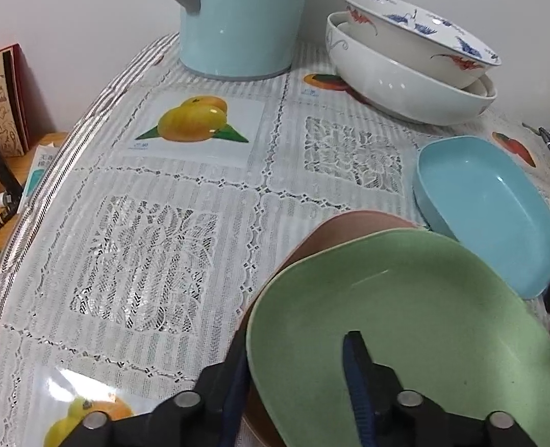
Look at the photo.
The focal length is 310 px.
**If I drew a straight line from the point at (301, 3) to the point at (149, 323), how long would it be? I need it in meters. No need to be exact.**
0.31 m

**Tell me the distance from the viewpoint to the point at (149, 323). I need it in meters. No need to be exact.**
0.14 m

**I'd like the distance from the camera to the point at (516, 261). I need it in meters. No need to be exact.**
0.20 m

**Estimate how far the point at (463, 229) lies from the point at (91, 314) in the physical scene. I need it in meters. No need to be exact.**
0.25 m

